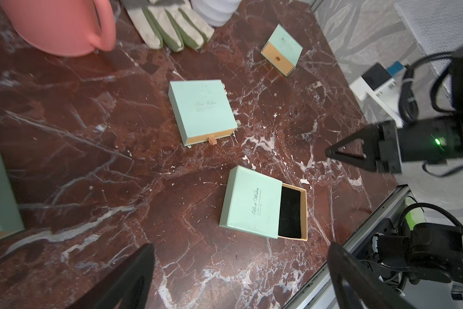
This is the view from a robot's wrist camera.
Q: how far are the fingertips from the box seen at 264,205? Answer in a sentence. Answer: Right now, the box seen at 264,205 is 19.9 centimeters from the gripper tips.
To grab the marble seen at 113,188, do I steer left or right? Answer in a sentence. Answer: The side of the gripper that the marble seen at 113,188 is on is the left.
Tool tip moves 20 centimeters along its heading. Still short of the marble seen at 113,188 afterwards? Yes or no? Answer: No
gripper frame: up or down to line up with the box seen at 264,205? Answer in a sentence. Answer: In the end effector's frame, pointing straight at the box seen at 264,205 requires the gripper to move down.
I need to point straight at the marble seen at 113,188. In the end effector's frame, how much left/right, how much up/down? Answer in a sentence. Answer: Aligning the claw with the marble seen at 113,188 in the tool frame takes 17.0 centimeters left and 5.5 centimeters down.
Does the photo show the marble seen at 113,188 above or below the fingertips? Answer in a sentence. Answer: The marble seen at 113,188 appears above the fingertips in the photo.
